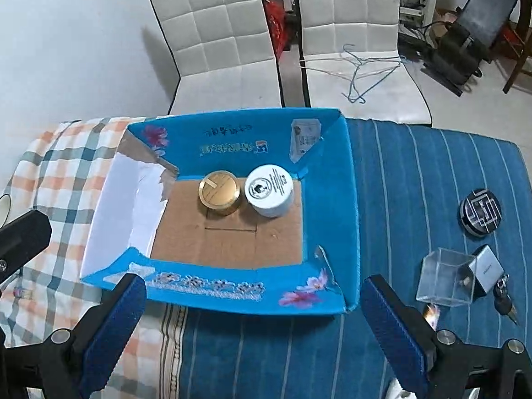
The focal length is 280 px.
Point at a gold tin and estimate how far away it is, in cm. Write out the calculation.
Pixel: (219, 192)
Endpoints: (212, 210), (226, 171)
Apparent span = sqrt((226 - 212)**2 + (210 - 171)**2) = 41 px
Real span ~ 6.2 cm
Distance from the camera = focal length * real span / apparent span = 280 * 6.2 / 41 = 42.3 cm
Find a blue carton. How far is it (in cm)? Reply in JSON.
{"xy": [328, 207], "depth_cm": 34.1}
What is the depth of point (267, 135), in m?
0.39
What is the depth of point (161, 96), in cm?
120.5
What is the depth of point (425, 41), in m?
1.34
